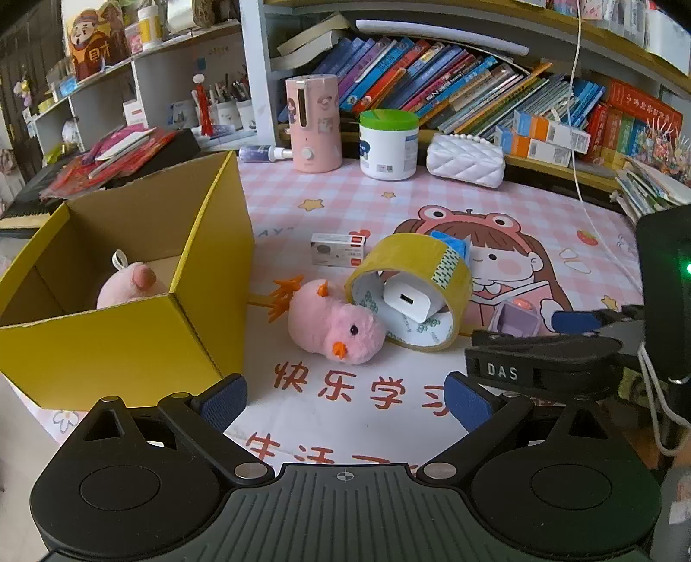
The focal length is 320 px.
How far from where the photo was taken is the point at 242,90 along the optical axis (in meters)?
0.668

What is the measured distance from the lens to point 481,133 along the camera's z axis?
516 mm

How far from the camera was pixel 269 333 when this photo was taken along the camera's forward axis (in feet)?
0.889

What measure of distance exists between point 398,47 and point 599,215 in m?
0.466

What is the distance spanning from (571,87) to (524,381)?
1.979 feet

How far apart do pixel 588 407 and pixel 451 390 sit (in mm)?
60

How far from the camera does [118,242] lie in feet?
1.051

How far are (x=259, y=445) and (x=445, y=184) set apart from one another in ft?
1.445

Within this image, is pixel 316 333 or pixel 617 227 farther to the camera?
pixel 617 227

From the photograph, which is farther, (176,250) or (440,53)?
(440,53)

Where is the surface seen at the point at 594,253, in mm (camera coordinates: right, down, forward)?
(338, -62, 344)

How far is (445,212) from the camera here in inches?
16.02

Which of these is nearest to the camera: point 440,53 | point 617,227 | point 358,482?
point 358,482

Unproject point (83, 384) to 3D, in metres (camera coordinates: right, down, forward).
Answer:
(-0.201, 0.065, 0.177)

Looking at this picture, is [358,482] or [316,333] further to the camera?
[316,333]

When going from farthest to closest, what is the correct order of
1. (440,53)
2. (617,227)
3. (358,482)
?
(440,53), (617,227), (358,482)

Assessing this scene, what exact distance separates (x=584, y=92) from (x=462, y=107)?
0.864 ft

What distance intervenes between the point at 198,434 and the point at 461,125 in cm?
62.5

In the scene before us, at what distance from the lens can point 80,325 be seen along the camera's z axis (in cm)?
13.7

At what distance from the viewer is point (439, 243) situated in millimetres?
222

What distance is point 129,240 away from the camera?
0.324 meters

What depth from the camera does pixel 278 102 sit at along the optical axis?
53.4 centimetres

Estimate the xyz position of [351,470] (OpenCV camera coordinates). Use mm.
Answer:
(1, 36, 60)
